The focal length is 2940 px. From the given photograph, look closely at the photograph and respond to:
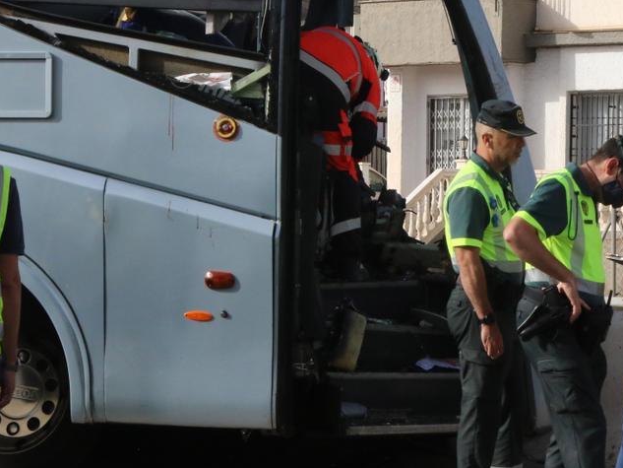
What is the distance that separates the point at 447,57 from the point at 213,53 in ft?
127

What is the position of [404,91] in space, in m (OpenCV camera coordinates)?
(1.70, -2.59, 53.32)

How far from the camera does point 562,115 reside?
49.6 m

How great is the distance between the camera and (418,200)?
43184 mm

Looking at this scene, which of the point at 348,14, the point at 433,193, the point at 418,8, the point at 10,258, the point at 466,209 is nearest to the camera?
the point at 10,258

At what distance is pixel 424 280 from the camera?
50.8ft

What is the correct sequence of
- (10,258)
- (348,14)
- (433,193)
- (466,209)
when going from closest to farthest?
(10,258)
(466,209)
(348,14)
(433,193)

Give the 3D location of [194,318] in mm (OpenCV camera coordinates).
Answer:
(-510, 368, 12823)

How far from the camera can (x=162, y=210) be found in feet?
42.0

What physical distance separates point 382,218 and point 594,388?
4.64 meters

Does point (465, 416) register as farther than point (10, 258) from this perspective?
Yes

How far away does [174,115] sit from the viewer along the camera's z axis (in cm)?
1292

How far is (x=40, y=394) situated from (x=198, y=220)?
1.20 metres

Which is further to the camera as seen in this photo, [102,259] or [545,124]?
[545,124]

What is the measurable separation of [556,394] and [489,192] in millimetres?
1563

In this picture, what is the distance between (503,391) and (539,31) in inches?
1502

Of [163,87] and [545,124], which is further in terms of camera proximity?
[545,124]

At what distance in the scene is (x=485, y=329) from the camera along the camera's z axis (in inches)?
483

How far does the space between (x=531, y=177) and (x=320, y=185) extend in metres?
1.25

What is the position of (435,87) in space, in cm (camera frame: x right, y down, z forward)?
(224, -265, 5304)

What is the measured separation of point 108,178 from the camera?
1287 cm

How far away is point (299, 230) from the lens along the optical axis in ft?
42.7

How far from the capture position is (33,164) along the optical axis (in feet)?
42.1
